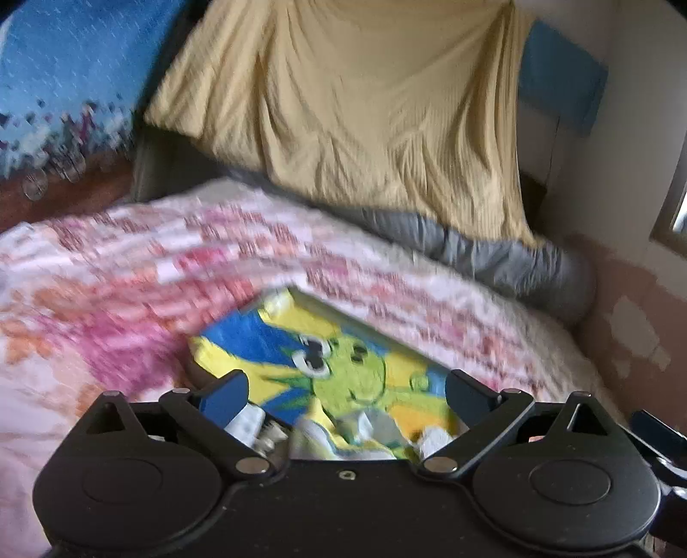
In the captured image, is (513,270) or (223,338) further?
(513,270)

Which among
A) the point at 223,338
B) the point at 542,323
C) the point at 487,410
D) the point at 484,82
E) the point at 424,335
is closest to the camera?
the point at 487,410

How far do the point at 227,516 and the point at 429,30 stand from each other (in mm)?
1819

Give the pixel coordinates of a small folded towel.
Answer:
(318, 438)

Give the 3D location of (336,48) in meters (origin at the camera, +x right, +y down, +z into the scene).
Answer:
(-0.051, -1.105, 1.117)

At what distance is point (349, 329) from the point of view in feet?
1.80

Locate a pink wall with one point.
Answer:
(636, 322)

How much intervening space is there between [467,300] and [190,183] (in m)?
1.23

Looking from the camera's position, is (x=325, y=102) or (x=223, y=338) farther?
(x=325, y=102)

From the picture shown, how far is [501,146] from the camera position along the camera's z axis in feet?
4.03

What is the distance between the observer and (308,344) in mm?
482

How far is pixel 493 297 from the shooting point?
106.4 centimetres

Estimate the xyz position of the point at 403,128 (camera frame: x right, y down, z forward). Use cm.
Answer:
(23.2, -70.4, 120.1)

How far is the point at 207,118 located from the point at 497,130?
1242 millimetres

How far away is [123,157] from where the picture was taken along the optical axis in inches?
37.32

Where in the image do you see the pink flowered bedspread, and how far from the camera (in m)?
(129,301), 0.346 m

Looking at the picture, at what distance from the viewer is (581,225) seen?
1.29m

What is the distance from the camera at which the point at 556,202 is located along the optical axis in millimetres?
1537

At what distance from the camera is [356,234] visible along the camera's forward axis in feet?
3.31

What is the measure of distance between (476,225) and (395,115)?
0.59 meters
